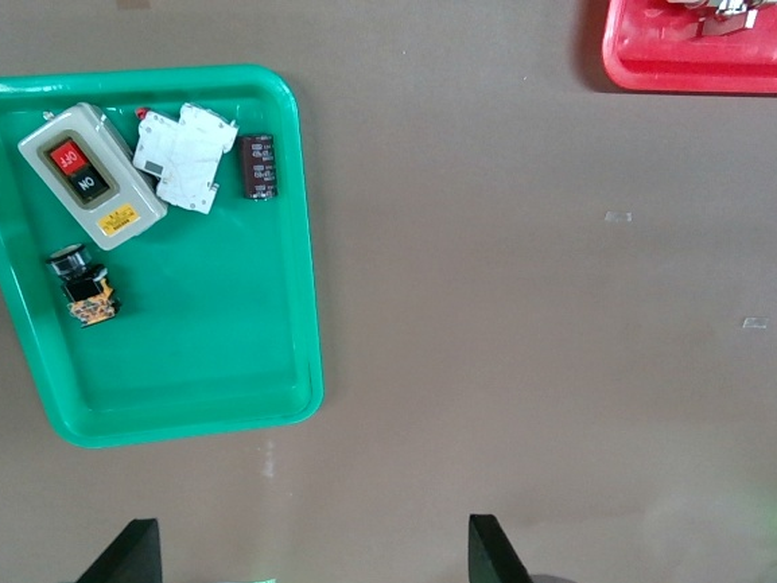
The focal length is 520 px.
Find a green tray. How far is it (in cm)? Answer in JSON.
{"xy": [269, 404], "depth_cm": 53.7}
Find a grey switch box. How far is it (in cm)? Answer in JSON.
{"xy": [89, 174], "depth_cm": 38.5}
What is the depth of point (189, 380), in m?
0.53
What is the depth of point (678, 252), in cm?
55.0
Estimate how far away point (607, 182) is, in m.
0.51
